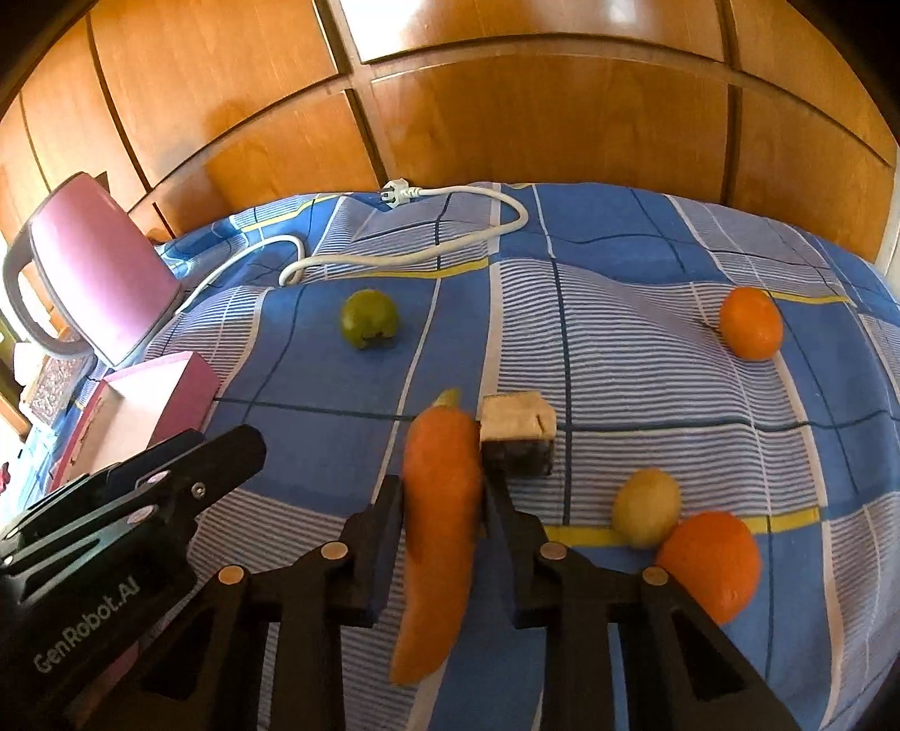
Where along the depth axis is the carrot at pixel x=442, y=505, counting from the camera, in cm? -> 11 cm
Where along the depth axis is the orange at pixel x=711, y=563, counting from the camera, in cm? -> 7 cm
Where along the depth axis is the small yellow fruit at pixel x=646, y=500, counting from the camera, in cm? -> 9 cm
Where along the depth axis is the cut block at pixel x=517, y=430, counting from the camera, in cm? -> 11 cm
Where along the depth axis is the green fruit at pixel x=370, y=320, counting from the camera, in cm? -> 18 cm
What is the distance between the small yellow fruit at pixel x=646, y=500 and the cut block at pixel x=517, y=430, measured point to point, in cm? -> 5 cm
